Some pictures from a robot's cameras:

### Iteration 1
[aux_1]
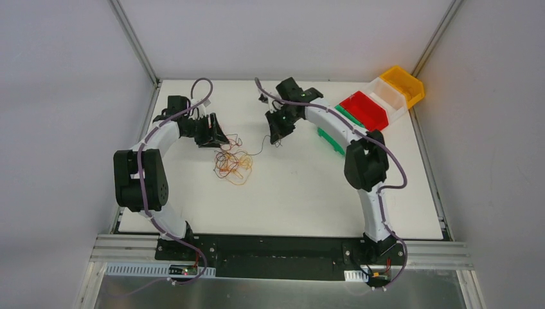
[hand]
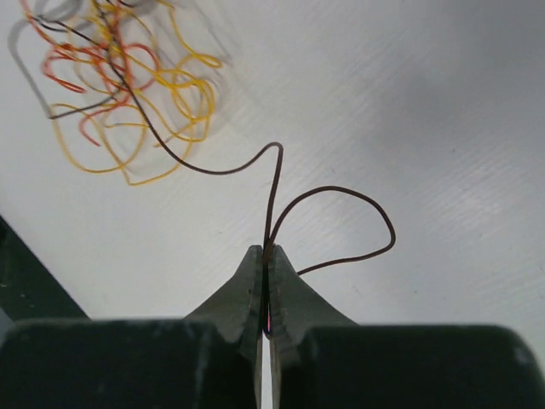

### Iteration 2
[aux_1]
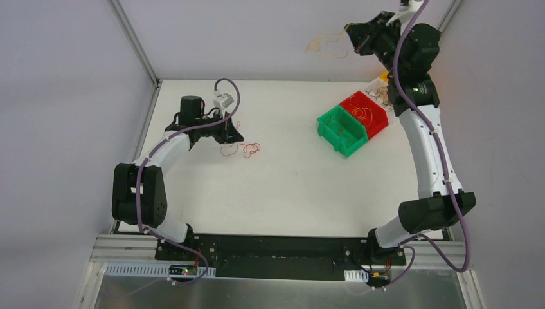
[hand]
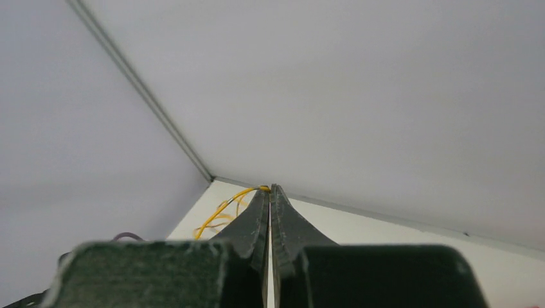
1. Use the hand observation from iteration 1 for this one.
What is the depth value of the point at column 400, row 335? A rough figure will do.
Its depth is about 32 mm.
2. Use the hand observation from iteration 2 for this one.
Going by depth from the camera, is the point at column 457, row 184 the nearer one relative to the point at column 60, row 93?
yes
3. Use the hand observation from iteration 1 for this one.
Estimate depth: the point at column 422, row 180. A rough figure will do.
That's 216 mm.
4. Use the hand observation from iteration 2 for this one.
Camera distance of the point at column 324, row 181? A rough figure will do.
Somewhere near 711 mm.
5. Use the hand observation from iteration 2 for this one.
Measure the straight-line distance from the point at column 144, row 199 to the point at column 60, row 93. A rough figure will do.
Around 374 mm.
